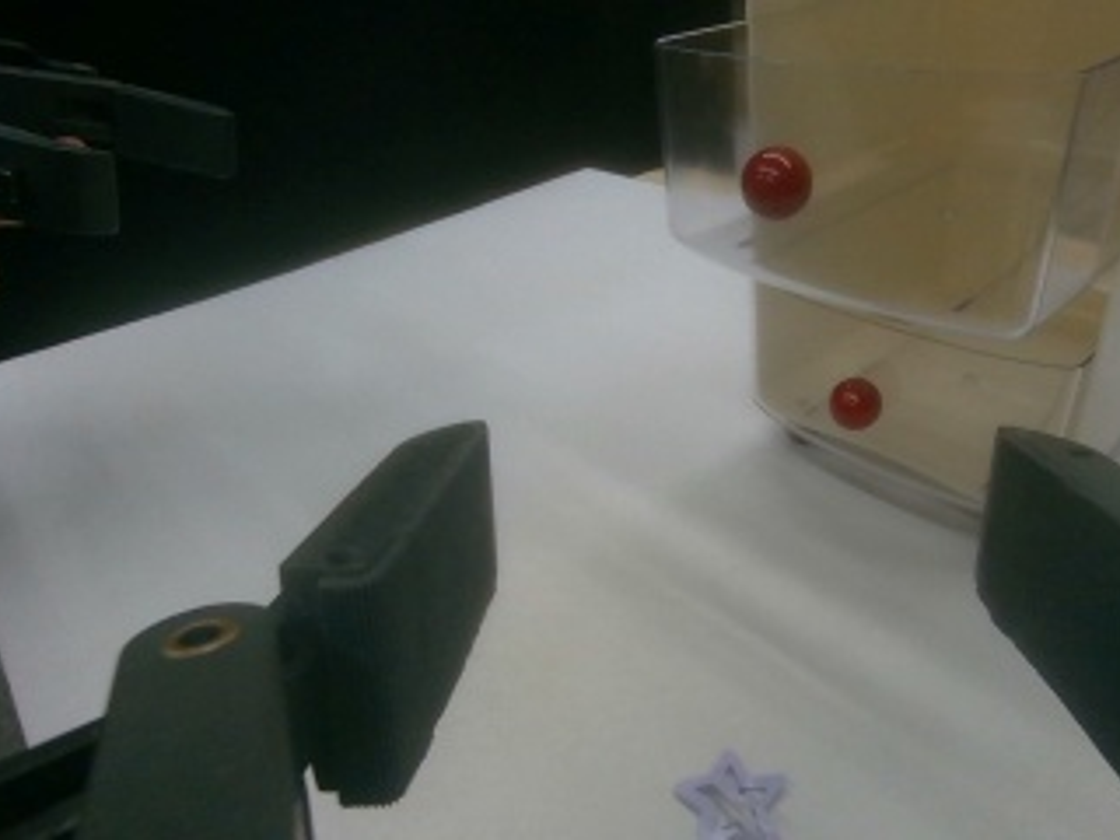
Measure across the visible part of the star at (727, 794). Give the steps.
Physical span ≈ 3.0 cm
Endpoints: (673, 794), (785, 794)
Apparent span = 785 − 673 = 112 px
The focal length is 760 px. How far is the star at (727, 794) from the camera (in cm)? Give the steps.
Distance = focal length × physical span ÷ apparent span = 760 × 3.0 ÷ 112 = 20.4 cm
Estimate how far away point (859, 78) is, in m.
0.167
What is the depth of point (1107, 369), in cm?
23.0
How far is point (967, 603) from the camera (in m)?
0.254
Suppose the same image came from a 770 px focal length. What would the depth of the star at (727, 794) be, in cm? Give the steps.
Distance = focal length × physical span ÷ apparent span = 770 × 3.0 ÷ 112 = 20.6 cm
